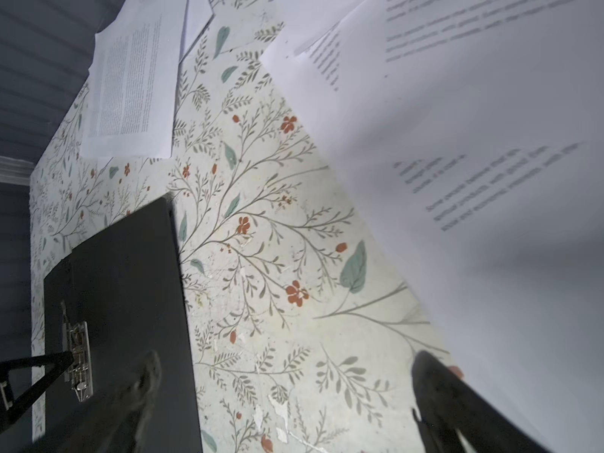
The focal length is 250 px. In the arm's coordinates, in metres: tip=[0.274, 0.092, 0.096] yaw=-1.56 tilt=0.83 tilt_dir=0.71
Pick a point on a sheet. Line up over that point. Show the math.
Sheet: at (134, 67)
Spot straight below the gripper: (360, 318)
Error right in the picture: about -0.315 m
Error up in the picture: about 0.295 m
Picture right, in the arm's axes = (cos(yaw), sin(yaw)) = (cos(-1.56), sin(-1.56)) = (0.011, -1.000)
Picture up, in the arm's axes = (-sin(yaw), cos(yaw)) = (1.000, 0.011)
Move = error right * picture right + error up * picture up = -0.315 * (0.011, -1.000) + 0.295 * (1.000, 0.011) = (0.292, 0.318) m
Target = tip + move = (0.274, 0.092) + (0.292, 0.318) = (0.566, 0.410) m
Length of the move = sqrt(0.292^2 + 0.318^2) = 0.432 m
Lined up before moving (within 0.02 m)? 0.432 >= 0.02, so no
